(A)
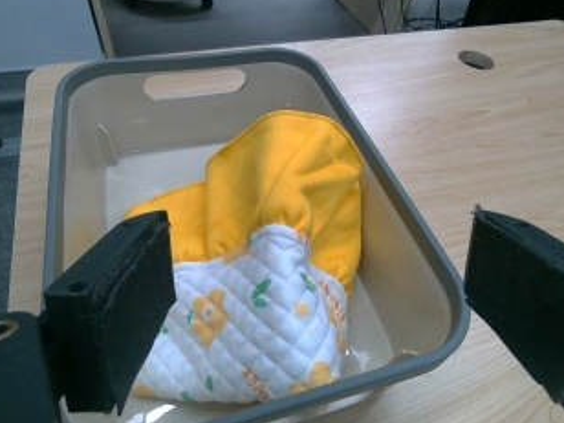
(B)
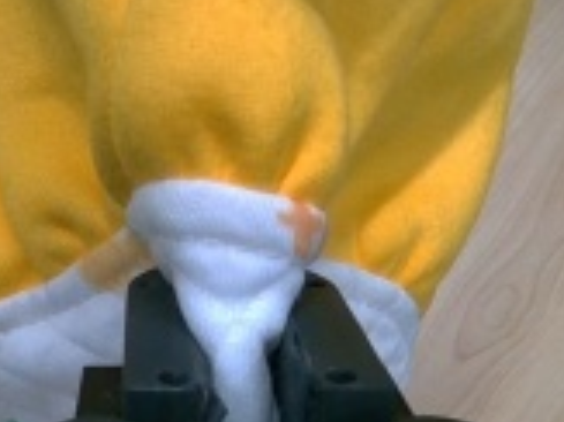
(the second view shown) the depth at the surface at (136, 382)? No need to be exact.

0.08 meters.

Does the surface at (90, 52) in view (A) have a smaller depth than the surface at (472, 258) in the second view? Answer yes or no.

No.

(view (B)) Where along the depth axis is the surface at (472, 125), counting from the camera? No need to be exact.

0.13 meters.

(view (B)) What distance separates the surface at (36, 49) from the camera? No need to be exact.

0.11 meters.

